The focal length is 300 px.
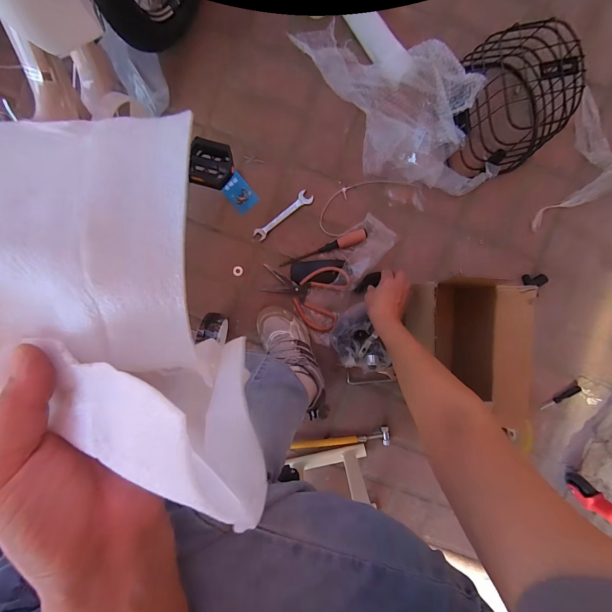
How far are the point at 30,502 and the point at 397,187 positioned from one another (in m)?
0.718

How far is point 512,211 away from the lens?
27.33 inches

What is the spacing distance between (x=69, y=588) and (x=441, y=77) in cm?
78.9

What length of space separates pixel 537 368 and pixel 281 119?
81.1cm

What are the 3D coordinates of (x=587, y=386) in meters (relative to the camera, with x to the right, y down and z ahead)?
(0.654, 0.187, 0.693)

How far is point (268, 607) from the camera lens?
219mm

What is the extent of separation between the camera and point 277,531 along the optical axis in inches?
9.50

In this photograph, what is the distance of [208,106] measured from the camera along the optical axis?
0.641 metres

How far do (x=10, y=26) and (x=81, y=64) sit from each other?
0.343 feet

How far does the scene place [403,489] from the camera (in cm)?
68.8

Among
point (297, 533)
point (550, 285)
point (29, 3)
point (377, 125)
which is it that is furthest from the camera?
point (550, 285)

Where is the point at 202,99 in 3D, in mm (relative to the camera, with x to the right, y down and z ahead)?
(-218, -435, 639)

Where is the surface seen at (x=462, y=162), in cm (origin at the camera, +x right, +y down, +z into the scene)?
(33.6, -30.9, 64.9)

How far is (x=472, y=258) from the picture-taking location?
26.81 inches

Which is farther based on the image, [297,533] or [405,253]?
[405,253]

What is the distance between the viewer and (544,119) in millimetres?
613

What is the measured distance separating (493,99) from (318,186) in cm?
35.2

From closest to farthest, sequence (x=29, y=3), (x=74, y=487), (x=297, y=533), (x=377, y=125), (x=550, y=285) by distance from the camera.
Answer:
(x=74, y=487), (x=297, y=533), (x=29, y=3), (x=377, y=125), (x=550, y=285)

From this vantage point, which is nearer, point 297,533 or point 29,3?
point 297,533

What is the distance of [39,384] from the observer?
137mm

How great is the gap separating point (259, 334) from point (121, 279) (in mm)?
528

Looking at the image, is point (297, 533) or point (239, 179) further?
point (239, 179)

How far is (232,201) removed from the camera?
65.7cm
